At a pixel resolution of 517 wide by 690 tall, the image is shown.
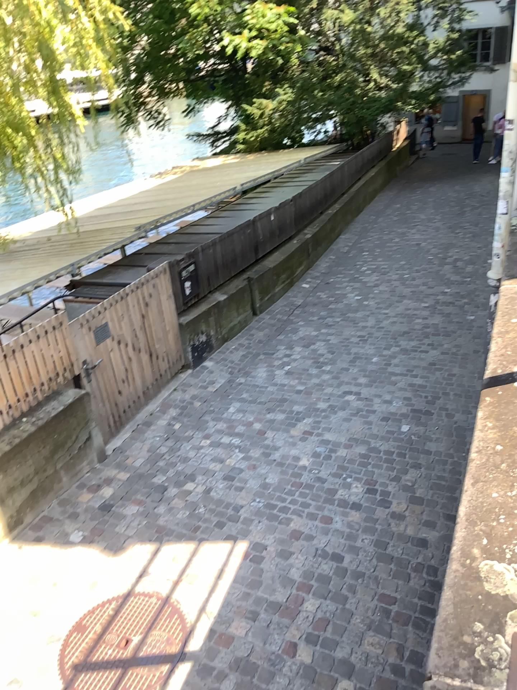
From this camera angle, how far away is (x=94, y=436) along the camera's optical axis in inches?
189

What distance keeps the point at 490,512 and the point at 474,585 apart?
26 cm

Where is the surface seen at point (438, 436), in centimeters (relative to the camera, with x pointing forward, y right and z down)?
(470, 147, 77)

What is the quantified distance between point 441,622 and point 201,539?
2712 millimetres

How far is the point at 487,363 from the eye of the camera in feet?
7.72

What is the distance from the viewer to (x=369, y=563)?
140 inches

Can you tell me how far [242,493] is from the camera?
4328mm

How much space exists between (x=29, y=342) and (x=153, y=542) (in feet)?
5.46

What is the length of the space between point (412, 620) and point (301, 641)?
0.62m

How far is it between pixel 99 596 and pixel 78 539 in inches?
23.1

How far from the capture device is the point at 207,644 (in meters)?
3.12

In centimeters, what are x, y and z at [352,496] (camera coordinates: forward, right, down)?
(417, 68, 111)

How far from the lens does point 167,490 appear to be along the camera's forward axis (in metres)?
4.43

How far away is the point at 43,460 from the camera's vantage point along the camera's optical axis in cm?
423

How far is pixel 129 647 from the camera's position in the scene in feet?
10.3

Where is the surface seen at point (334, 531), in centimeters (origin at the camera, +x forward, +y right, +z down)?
(386, 50, 127)

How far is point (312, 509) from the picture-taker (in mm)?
4090
